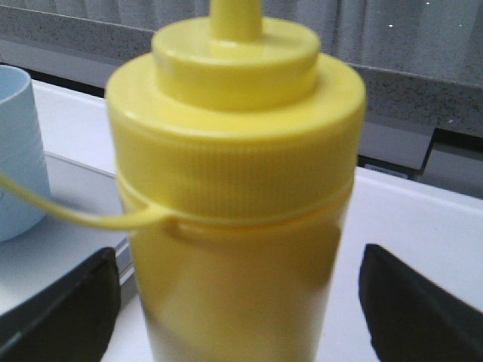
1. Of right or left, which half of the picture contains the cup at [23, 157]?
left
2. Consider two claims. First: the cup at [23, 157] is farther from the lens than the bottle at [237, 121]. Second: the bottle at [237, 121] is farther from the lens than the cup at [23, 157]. Which one is correct, the second claim or the first claim?
the first claim
